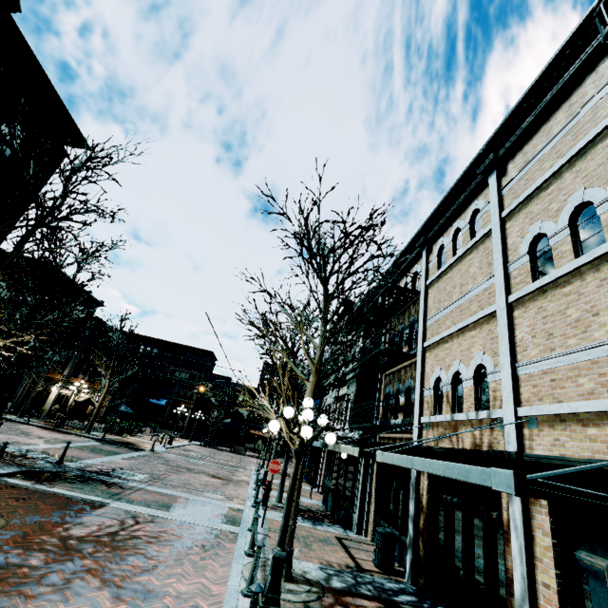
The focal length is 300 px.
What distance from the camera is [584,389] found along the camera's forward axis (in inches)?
193

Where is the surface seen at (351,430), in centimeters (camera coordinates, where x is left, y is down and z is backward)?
(-253, 682, -1634)

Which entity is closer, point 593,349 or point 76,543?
point 593,349

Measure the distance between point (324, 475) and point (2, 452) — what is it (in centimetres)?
1656

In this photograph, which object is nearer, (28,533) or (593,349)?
(593,349)

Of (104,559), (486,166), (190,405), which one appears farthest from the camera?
(190,405)

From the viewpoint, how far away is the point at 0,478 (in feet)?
31.3

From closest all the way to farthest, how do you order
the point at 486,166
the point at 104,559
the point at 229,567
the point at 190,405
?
1. the point at 104,559
2. the point at 229,567
3. the point at 486,166
4. the point at 190,405

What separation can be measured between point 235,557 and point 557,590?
630cm

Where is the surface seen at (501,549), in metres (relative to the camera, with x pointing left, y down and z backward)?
(-3.93, 4.89, -6.06)

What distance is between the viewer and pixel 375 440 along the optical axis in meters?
13.0

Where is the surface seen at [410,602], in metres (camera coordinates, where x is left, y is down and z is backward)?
(-2.44, 6.82, -6.94)

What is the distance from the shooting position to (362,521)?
1193 centimetres

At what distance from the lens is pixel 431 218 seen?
39.9ft

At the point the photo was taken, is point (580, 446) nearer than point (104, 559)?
Yes

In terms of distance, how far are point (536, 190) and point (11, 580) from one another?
12522 millimetres

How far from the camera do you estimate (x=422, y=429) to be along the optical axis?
31.3 ft

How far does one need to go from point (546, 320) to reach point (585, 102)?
4641 mm

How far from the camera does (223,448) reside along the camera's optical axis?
3909 cm

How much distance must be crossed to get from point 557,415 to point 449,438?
329 centimetres

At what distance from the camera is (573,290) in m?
5.54

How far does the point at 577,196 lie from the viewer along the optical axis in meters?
5.90

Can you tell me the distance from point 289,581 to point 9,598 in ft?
15.9
